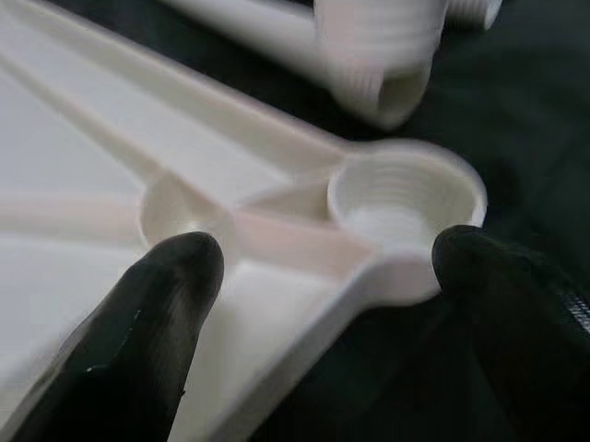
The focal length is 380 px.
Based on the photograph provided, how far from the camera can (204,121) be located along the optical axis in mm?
195

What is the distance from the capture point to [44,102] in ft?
0.721

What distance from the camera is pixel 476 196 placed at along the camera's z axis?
0.137m

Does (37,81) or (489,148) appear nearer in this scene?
(489,148)

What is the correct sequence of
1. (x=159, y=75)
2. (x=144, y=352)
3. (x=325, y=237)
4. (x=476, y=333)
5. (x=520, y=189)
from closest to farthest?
(x=144, y=352) → (x=476, y=333) → (x=325, y=237) → (x=520, y=189) → (x=159, y=75)

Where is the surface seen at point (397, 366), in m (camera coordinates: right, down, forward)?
(0.028, 0.042, 0.106)

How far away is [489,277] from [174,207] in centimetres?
11.4

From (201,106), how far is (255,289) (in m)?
0.116

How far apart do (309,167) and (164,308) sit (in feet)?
0.372

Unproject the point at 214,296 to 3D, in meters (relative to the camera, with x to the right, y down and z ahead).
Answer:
(-0.021, 0.020, 0.095)

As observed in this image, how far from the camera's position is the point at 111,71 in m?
0.231

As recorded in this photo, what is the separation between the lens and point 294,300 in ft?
0.384

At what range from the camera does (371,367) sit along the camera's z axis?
0.353ft

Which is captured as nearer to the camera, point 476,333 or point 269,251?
point 476,333

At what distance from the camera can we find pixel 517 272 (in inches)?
2.79

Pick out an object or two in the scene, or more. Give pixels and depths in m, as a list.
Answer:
- socket [406, 198]: 0.142 m

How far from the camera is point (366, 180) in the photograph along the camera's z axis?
145 mm

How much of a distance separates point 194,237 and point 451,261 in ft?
0.212
